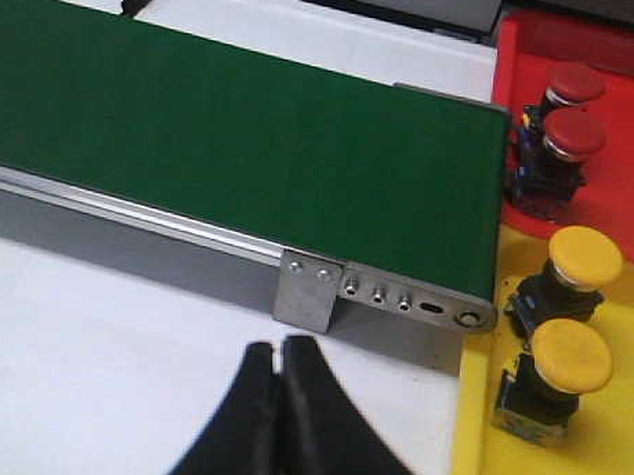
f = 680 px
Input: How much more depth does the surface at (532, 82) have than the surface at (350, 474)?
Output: 19.6 inches.
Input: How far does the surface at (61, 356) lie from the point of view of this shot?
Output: 14.8 inches.
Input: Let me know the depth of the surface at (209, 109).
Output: 16.1 inches.
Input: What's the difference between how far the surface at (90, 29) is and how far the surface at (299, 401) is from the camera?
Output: 13.7 inches.
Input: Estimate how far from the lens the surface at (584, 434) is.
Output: 15.2 inches.
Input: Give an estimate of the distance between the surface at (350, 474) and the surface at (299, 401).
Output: 0.7 inches.
